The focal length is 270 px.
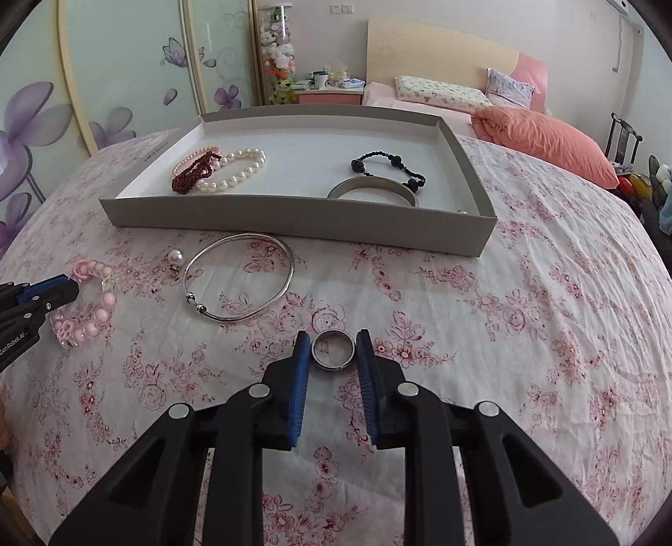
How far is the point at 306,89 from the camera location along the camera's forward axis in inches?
61.46

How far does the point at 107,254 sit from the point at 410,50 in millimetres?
2164

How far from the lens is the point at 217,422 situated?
0.065 metres

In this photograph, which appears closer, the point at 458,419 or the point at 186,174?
the point at 458,419

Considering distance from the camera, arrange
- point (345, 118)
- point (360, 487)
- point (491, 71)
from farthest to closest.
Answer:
point (491, 71) → point (345, 118) → point (360, 487)

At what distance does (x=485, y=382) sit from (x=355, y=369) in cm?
6.9

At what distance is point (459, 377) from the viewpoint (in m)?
0.117

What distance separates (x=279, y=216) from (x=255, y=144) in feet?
0.572

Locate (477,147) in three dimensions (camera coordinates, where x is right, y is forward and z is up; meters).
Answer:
(0.191, 0.296, 0.170)

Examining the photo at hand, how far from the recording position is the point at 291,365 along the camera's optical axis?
0.091m

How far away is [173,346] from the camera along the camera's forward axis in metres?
0.127

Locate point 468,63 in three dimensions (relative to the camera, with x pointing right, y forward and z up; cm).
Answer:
(99.9, 135.8, 157.3)

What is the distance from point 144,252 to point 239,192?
9.8 cm

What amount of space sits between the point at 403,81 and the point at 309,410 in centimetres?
193.1

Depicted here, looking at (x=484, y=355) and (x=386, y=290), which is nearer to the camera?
(x=484, y=355)

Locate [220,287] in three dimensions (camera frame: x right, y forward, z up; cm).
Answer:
(-7.1, 15.3, -0.9)

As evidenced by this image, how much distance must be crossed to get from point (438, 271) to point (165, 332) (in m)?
0.171

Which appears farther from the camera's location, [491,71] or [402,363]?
[491,71]

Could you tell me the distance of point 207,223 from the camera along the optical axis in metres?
0.178

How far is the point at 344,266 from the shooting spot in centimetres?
16.3

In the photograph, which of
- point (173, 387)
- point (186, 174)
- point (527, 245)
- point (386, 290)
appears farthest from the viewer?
point (186, 174)

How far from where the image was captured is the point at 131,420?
0.096 metres

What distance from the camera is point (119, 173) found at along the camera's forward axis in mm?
284
